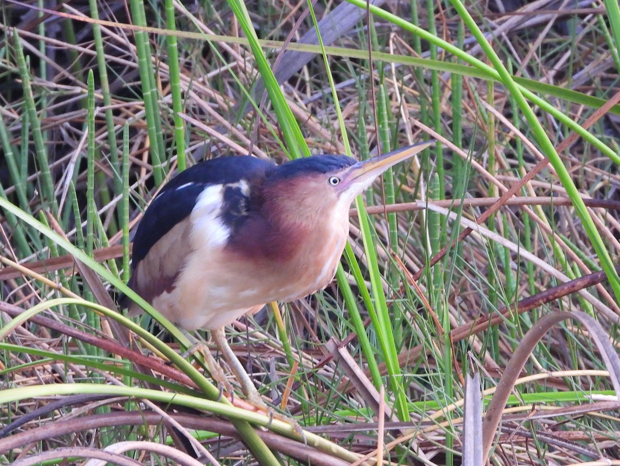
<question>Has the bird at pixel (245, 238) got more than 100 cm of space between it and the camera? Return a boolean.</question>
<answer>False</answer>
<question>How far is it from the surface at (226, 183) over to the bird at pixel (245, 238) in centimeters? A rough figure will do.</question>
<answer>4 cm</answer>
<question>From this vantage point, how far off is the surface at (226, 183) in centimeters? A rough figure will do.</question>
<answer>60 cm</answer>
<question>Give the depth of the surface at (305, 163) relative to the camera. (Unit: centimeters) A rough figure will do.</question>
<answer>57 cm</answer>
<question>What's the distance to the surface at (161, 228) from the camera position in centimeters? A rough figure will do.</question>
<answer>64 cm</answer>
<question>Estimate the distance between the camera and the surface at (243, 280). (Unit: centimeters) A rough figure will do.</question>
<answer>58 cm</answer>
